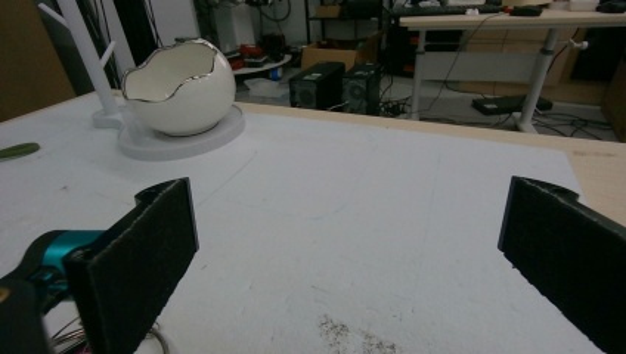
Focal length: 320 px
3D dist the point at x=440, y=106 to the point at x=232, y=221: 2052 mm.
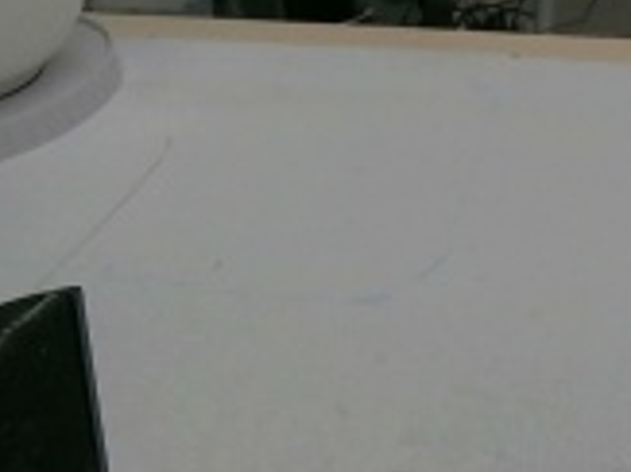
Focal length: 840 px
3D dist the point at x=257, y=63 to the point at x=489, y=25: 1739 mm.
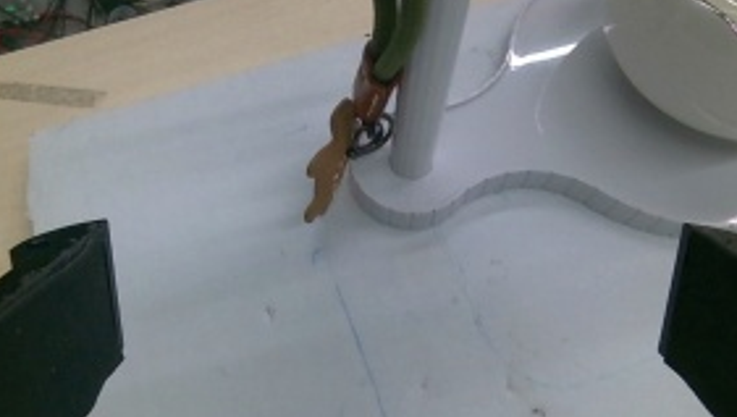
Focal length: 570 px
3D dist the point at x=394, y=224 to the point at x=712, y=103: 139 mm.
